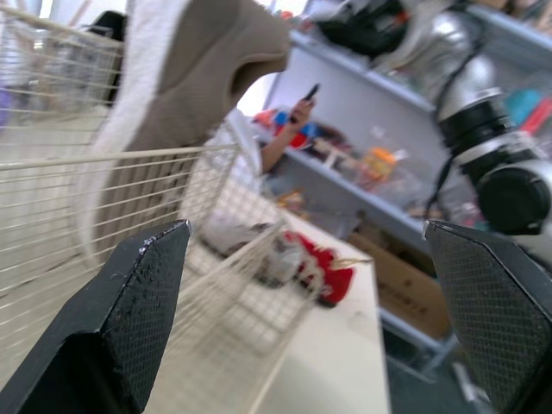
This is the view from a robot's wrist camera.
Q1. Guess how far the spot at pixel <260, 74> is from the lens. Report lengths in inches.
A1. About 10.5 in.

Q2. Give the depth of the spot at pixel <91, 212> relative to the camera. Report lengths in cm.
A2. About 26.2 cm.

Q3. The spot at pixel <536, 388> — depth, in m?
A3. About 0.060 m.

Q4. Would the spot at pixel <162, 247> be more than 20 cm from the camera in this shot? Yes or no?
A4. No.

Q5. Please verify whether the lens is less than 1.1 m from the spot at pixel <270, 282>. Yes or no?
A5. Yes.

